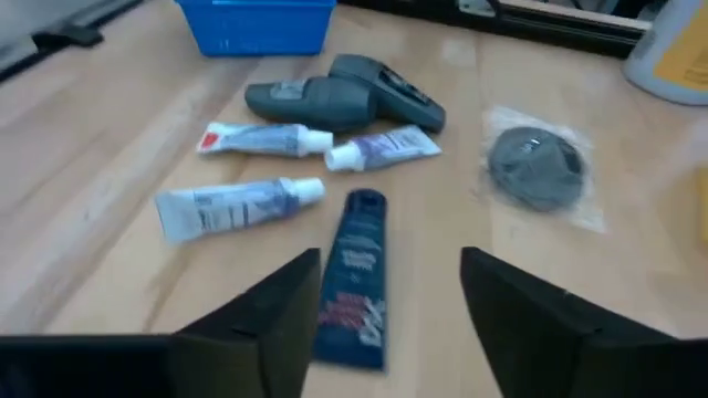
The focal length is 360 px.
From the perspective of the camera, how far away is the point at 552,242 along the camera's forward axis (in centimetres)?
25.7

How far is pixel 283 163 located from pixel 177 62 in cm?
18.8

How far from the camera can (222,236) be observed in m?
0.228

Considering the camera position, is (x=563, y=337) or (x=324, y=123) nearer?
(x=563, y=337)

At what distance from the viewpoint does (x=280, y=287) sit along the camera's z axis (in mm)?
77

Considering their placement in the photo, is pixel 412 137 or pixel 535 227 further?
pixel 412 137

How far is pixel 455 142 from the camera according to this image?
1.070 ft

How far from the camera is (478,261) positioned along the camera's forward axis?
0.095 metres

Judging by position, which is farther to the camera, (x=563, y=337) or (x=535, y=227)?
(x=535, y=227)

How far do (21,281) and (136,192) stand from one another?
3.03 inches

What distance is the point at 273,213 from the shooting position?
232mm

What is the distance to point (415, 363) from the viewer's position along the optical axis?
0.188m

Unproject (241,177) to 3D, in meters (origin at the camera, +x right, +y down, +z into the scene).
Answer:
(-0.083, -0.017, 0.265)

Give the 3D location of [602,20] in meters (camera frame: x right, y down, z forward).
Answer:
(0.371, -0.271, 0.536)

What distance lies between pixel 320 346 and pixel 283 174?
137 millimetres

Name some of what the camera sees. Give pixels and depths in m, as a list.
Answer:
- white tubes (239,205): 0.218 m

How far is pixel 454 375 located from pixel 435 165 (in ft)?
0.543

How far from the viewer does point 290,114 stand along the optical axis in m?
0.292
